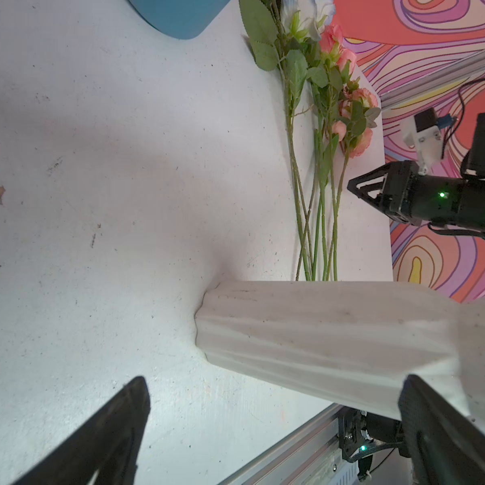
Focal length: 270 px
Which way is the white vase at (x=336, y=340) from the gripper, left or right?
right

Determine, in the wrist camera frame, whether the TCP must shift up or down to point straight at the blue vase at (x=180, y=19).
up

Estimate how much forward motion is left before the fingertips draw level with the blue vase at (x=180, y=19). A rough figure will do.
25 centimeters

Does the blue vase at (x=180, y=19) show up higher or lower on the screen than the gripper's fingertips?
higher

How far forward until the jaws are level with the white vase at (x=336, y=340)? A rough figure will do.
6 centimeters

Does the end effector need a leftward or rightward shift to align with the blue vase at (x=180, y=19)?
left

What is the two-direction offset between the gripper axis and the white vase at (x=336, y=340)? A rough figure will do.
4 centimeters right, 4 centimeters down

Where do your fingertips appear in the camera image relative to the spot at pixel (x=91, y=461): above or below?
above

